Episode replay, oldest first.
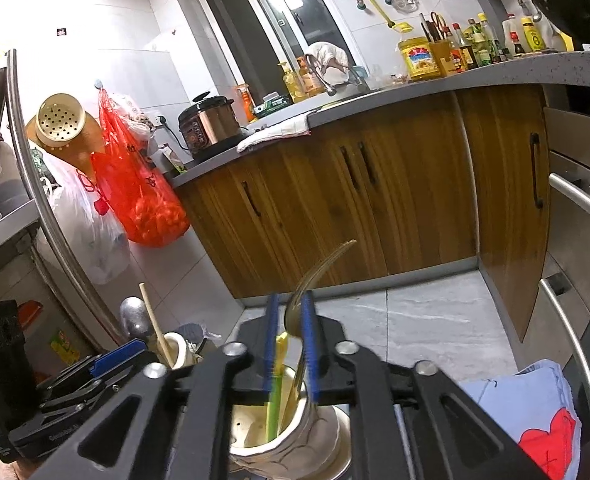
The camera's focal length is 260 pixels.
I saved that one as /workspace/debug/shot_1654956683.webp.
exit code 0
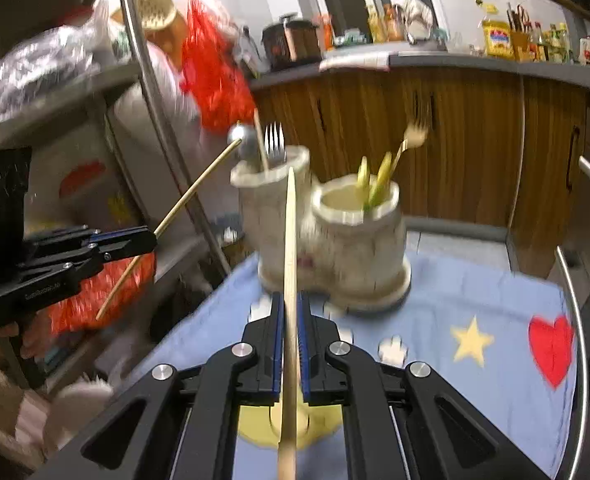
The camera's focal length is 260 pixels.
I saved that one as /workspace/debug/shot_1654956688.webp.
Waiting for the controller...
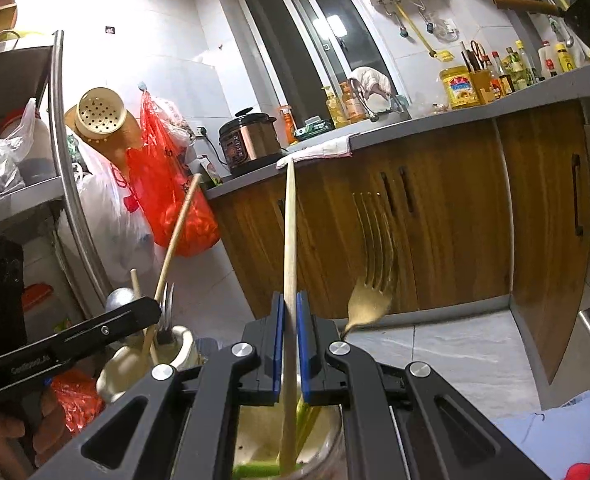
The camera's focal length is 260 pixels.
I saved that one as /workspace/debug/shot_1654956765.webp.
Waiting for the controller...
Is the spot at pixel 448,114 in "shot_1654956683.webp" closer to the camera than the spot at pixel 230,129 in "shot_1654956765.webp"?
yes
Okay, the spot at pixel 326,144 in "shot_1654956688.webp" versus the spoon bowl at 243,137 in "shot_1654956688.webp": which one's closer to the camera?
the spoon bowl at 243,137 in "shot_1654956688.webp"
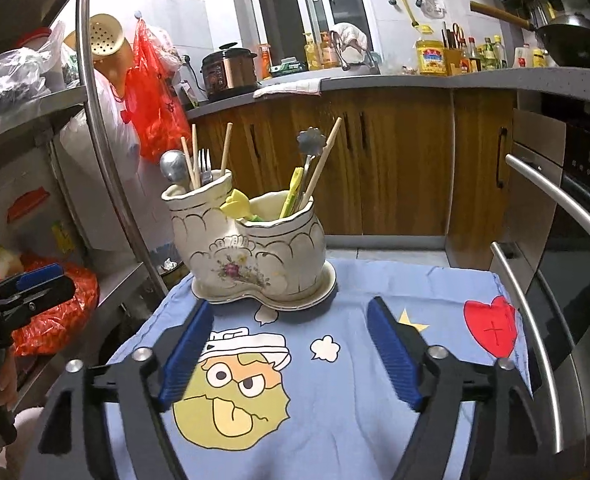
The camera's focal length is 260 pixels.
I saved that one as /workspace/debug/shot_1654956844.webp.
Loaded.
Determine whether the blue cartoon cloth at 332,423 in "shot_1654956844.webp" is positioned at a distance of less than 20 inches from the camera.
yes
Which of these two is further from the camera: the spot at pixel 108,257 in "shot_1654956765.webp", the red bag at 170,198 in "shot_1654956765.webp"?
the red bag at 170,198 in "shot_1654956765.webp"
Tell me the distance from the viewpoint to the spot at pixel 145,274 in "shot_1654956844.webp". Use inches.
about 20.9 inches
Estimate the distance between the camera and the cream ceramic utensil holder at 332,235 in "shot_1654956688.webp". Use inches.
about 8.6 inches
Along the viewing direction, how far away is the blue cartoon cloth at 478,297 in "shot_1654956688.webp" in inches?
about 8.7 inches
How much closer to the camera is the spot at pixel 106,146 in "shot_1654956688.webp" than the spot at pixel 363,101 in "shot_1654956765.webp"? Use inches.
16.0 inches
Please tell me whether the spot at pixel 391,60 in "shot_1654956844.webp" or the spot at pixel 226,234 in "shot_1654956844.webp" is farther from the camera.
the spot at pixel 391,60 in "shot_1654956844.webp"
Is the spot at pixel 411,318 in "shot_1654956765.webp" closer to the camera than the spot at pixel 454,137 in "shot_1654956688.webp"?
no
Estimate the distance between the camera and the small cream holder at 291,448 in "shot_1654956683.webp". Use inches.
about 4.8 inches
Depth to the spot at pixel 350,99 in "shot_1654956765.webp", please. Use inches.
about 49.4 inches
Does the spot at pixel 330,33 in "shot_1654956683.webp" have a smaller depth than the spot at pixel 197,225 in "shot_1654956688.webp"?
no
